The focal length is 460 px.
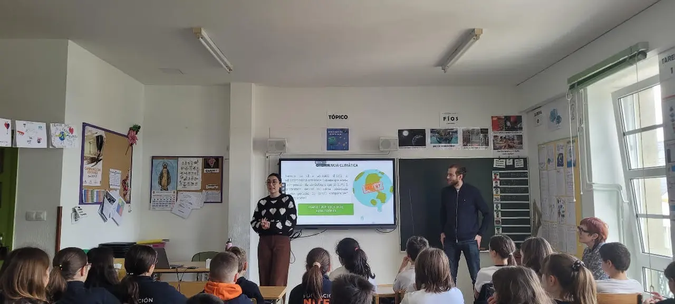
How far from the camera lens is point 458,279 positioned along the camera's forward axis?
5.70 m

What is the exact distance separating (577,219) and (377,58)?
2616 millimetres

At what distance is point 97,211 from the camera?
15.4 feet

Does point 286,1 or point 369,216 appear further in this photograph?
point 369,216

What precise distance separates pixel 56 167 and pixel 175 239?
1966 millimetres

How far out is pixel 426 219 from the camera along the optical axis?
18.8 ft

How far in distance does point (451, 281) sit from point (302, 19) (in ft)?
7.51

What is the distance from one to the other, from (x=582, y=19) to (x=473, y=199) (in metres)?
2.35

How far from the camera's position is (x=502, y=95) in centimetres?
594

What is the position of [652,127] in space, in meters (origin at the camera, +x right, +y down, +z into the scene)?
(2.70, -0.21, 3.91)

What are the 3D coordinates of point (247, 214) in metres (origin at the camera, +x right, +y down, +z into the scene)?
(-1.10, 0.75, 5.56)

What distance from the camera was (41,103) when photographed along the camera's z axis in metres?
4.04

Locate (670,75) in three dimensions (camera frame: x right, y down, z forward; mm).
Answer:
(2382, -549, 3268)

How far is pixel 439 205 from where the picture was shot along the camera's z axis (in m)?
5.74

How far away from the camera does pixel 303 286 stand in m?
2.66

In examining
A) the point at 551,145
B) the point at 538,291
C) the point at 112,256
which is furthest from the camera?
the point at 551,145

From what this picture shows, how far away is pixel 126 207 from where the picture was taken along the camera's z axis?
17.6 ft

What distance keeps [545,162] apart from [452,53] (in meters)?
1.91

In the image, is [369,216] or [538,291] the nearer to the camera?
[538,291]

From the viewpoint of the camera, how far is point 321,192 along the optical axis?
18.7 feet

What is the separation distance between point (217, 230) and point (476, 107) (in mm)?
3646

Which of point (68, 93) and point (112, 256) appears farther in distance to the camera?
point (68, 93)

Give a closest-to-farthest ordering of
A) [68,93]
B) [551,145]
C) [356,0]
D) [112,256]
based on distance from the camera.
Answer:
[112,256] → [356,0] → [68,93] → [551,145]
